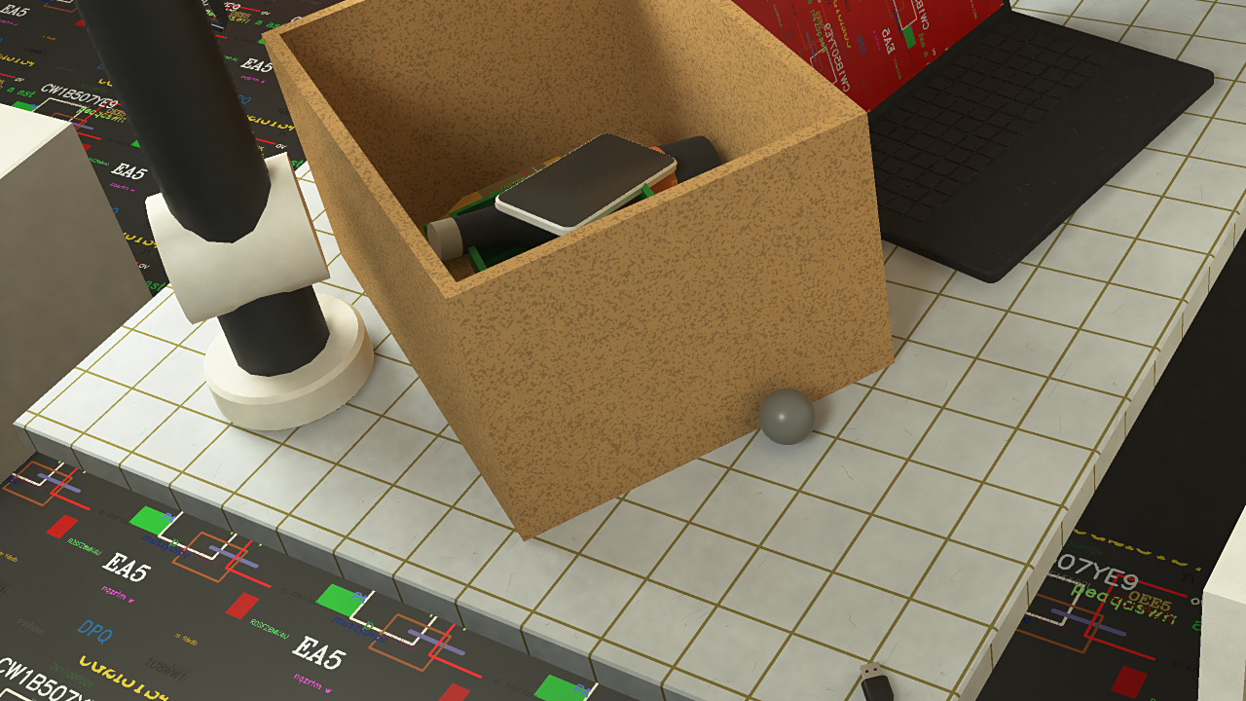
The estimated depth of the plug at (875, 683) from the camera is 108 cm.
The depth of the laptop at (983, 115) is 148 cm.
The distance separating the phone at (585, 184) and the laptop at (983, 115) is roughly 37 cm.
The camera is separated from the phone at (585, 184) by 132 cm.
